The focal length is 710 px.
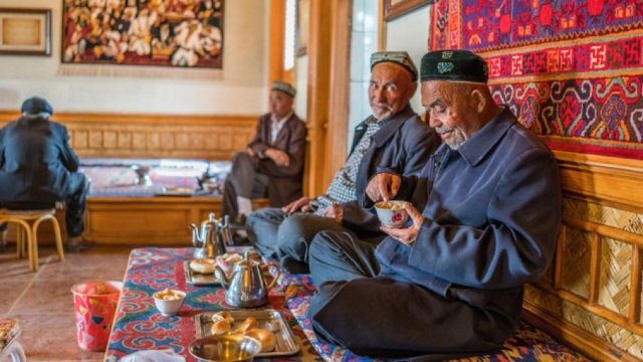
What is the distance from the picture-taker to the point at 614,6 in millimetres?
2086

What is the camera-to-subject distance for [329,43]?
17.2ft

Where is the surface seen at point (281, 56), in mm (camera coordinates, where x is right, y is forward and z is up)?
(-404, 7191, 1263)

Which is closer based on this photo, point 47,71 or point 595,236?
point 595,236

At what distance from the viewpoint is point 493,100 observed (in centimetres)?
258

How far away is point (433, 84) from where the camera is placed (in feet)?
7.75

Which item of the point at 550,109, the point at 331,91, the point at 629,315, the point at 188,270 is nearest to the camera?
the point at 629,315

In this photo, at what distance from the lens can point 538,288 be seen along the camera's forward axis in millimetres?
2535

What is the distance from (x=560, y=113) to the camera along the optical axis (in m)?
2.39

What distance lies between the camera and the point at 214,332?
8.01ft

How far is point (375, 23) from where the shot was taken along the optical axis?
4.70 m

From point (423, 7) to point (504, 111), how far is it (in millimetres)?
1422

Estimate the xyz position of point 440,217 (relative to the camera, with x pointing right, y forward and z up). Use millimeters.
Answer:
(387, 2297, -119)

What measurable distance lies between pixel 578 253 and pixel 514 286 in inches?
14.8

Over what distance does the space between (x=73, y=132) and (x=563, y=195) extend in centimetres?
588

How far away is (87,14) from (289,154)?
3016 millimetres

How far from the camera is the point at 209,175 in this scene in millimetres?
6387

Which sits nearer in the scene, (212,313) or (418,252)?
(418,252)

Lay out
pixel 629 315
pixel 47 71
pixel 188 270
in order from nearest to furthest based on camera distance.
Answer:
pixel 629 315 → pixel 188 270 → pixel 47 71

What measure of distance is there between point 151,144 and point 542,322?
219 inches

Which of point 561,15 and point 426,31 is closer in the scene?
point 561,15

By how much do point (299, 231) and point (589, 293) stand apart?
140cm

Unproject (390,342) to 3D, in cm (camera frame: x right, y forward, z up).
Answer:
(21, 213, -49)
